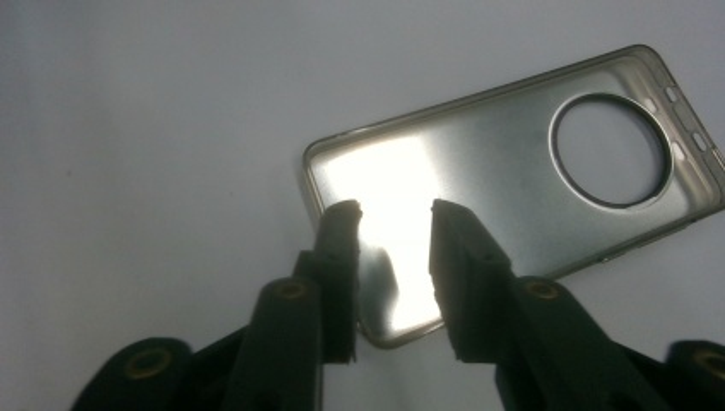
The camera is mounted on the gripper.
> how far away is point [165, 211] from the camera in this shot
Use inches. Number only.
5.4
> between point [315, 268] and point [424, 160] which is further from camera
point [424, 160]
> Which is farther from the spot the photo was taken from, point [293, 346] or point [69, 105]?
point [69, 105]
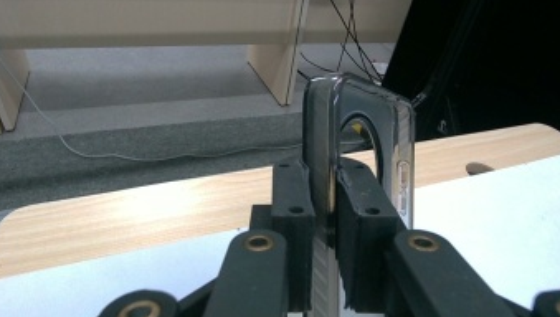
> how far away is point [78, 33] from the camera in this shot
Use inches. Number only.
53.3
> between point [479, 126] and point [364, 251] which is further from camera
point [479, 126]
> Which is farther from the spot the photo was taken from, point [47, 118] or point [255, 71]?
point [255, 71]
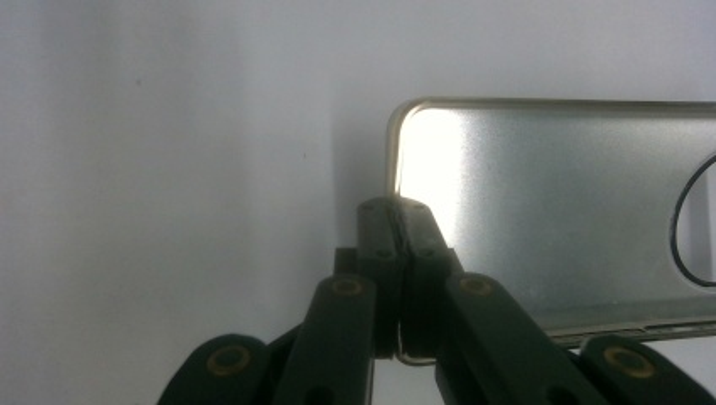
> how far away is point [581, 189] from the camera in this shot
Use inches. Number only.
4.1
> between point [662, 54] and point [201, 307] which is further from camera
point [662, 54]
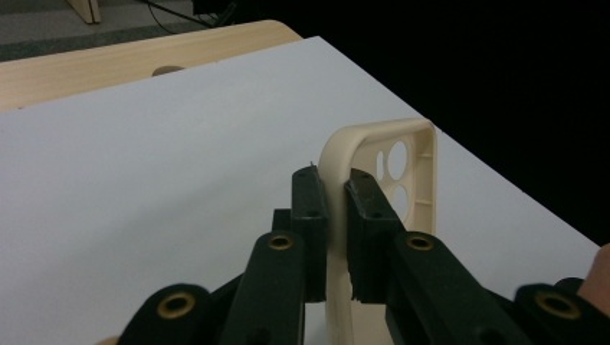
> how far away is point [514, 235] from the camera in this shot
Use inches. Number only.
13.4
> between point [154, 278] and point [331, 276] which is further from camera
point [154, 278]
